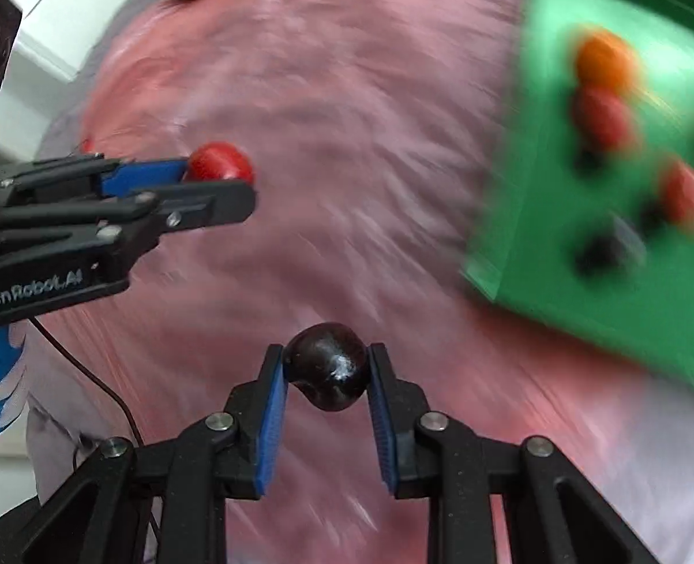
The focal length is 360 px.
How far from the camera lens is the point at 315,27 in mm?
216

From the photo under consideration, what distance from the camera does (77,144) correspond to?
35.4 cm

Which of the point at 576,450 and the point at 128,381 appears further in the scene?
the point at 128,381

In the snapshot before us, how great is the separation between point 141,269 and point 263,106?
141 millimetres

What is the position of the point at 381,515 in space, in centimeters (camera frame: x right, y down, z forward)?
(1.7, 10.2, 13.0)

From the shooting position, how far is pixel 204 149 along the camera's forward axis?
0.13 metres

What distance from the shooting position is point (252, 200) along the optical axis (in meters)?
0.12

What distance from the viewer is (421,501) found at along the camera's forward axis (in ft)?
0.41

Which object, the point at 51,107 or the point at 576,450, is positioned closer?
the point at 576,450

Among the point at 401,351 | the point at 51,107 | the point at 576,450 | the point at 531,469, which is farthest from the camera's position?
the point at 51,107

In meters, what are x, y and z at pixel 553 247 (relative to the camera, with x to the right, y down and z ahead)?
(0.090, -0.014, 0.136)

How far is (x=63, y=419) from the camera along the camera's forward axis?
24.3 centimetres

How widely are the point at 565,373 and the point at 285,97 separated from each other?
0.718ft

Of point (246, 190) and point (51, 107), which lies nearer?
point (246, 190)

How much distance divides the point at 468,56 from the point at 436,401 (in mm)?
177

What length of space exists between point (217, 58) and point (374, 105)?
187 millimetres

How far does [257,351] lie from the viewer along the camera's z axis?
17.2 centimetres

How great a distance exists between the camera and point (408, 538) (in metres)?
0.12

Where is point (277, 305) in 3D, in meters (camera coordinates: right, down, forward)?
(-0.034, 0.012, 0.173)

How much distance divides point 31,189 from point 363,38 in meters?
0.21

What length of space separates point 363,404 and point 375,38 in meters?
0.21

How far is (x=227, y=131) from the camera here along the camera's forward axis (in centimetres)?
22.0

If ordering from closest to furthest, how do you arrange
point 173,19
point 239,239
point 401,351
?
1. point 401,351
2. point 239,239
3. point 173,19
